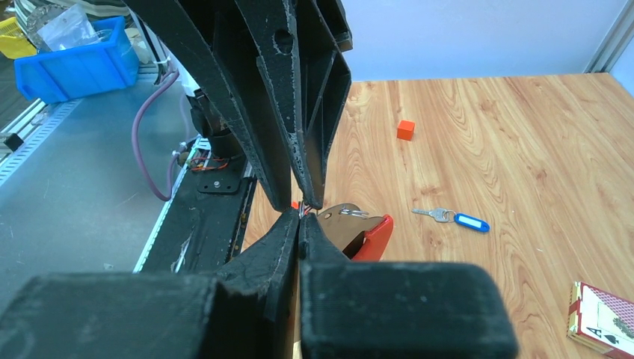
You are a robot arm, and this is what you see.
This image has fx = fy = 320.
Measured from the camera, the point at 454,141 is 578 mm away.
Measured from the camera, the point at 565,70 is 742 mm away.
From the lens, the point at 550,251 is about 426 mm away.
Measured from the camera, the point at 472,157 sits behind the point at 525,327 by 182 mm.
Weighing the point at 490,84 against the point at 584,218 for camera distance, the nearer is the point at 584,218.
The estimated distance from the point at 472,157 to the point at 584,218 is 176 mm.
